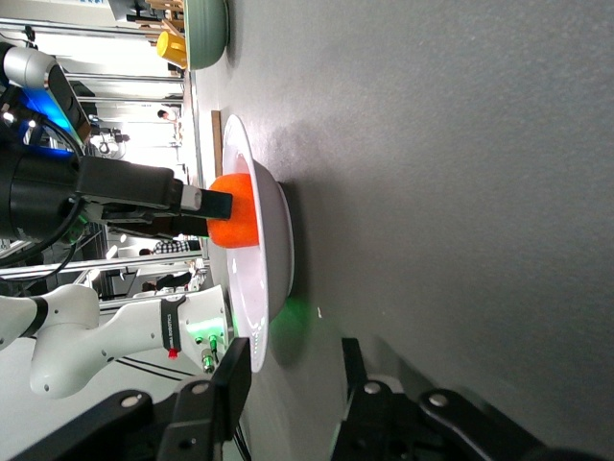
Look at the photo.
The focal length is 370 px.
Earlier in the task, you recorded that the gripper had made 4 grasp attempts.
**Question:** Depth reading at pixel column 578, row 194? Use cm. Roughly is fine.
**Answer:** 8 cm.

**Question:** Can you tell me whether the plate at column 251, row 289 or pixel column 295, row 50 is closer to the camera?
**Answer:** Pixel column 295, row 50.

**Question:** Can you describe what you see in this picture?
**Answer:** In a sideways view of a grey tabletop, a black robot gripper holds a round orange object at a shallow white dish, with a white robot arm, a green bowl and a yellow mug nearby.

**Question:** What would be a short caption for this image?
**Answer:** Robot gripper with orange object at white dish

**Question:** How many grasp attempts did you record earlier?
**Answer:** 4 grasp attempts

